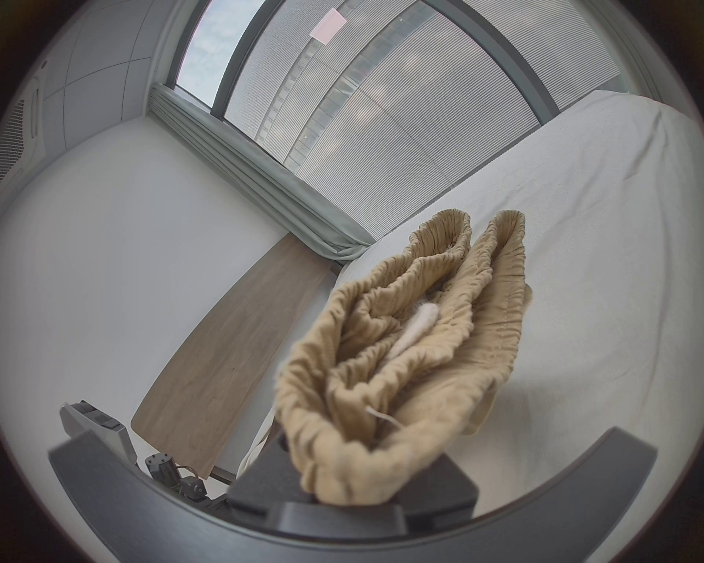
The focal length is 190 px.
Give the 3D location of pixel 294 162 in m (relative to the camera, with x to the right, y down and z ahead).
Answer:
(-0.388, -0.811, 1.139)

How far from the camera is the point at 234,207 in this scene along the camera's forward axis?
1144mm

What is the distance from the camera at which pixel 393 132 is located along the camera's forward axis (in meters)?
0.863

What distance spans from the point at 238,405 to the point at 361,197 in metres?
1.326

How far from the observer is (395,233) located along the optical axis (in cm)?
105.3

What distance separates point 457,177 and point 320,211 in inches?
33.12

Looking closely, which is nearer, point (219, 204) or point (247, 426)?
point (247, 426)

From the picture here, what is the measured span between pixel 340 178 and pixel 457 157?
2.333 ft

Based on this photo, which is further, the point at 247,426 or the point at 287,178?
the point at 287,178

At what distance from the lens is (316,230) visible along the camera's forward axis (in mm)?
1210

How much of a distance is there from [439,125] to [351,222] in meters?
0.776

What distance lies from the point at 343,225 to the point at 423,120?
2.550 ft

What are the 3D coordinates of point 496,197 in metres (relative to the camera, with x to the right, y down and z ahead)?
(0.468, -0.273, 0.492)

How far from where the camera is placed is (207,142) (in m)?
0.950

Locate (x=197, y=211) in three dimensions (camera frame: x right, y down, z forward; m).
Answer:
(-0.991, -0.453, 0.968)

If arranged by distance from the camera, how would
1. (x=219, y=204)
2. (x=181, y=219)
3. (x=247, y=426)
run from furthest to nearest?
1. (x=219, y=204)
2. (x=181, y=219)
3. (x=247, y=426)

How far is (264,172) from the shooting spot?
3.409 ft

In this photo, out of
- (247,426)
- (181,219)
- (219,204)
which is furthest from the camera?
(219,204)

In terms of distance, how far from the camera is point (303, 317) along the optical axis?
3.493ft

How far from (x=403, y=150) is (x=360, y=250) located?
0.675 meters

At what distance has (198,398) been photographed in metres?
0.590

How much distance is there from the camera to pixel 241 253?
41.26 inches
